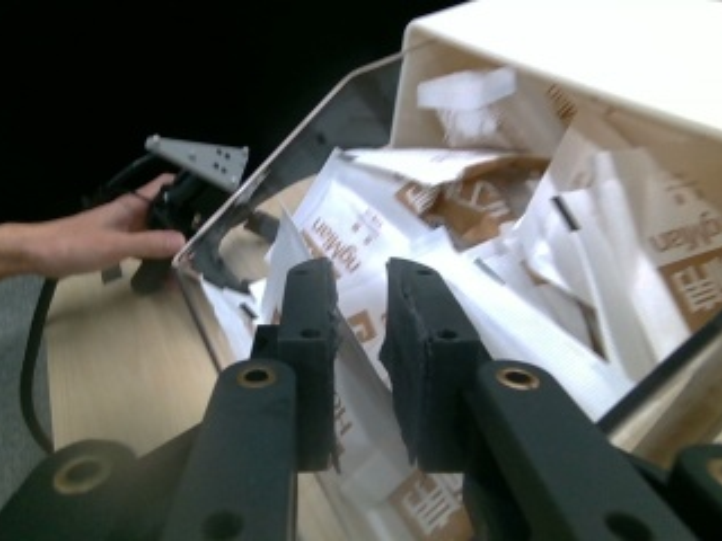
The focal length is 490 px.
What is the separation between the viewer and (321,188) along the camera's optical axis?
177mm

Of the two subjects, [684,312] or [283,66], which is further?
[283,66]

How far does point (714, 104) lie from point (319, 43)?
2.073 ft

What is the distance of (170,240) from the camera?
37.8 cm

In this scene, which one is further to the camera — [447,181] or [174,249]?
[174,249]

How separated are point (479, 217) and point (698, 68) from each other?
6.3 cm

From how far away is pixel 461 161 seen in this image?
0.15m

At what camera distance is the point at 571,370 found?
0.11 metres

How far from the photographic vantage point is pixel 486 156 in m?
0.15

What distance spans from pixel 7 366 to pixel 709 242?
65.62 inches

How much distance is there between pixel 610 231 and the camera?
0.12 m

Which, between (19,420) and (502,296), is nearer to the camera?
(502,296)

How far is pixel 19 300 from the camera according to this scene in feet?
5.03

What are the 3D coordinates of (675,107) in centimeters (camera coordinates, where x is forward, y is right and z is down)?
(11.0, 6.7, -3.5)

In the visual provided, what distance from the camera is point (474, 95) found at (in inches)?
6.48

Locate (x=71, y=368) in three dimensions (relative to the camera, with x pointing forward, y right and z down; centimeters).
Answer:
(40.1, -25.0, 8.5)

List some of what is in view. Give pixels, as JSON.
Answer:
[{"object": "brown-and-white paper sachet", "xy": [353, 373]}]

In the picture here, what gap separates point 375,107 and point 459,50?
3.6cm
